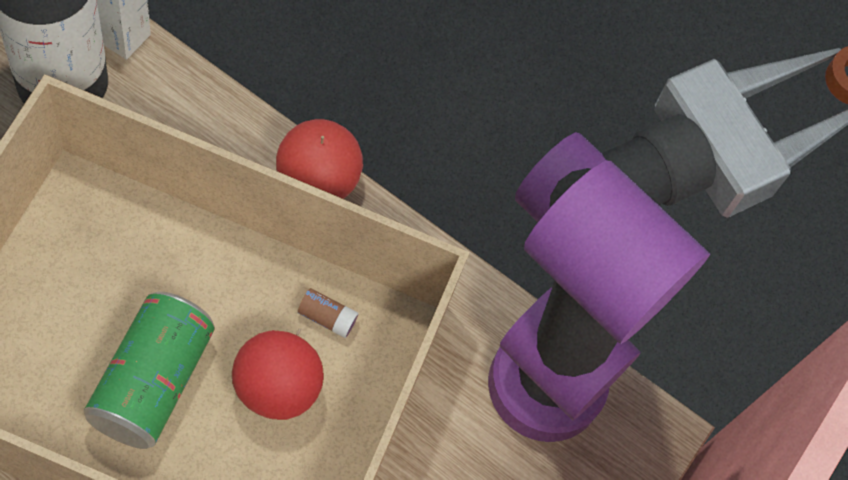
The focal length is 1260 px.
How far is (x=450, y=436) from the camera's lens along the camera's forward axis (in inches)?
44.46

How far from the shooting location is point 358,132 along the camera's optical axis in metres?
2.295

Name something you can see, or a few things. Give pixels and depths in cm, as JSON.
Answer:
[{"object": "battery", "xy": [327, 312], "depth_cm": 113.5}]

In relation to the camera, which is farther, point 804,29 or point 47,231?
point 804,29

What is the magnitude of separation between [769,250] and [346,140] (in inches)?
52.84

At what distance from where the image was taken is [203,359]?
1.126m

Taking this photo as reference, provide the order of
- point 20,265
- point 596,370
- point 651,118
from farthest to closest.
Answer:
1. point 651,118
2. point 20,265
3. point 596,370

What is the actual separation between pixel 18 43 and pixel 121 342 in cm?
28.0

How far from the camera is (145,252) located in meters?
1.163

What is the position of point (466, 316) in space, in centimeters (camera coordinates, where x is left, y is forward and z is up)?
(-4.0, 118.2, -7.2)

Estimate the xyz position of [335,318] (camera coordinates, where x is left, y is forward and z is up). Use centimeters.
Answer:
(8.0, 113.4, -7.1)

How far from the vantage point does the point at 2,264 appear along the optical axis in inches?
44.84

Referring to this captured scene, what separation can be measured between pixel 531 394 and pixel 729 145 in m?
0.278

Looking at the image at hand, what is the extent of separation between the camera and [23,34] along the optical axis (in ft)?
3.579

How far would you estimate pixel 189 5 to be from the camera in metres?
2.365

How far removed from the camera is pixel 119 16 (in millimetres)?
1189

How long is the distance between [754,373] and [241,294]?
128.6 cm

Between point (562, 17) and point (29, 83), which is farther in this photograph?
point (562, 17)
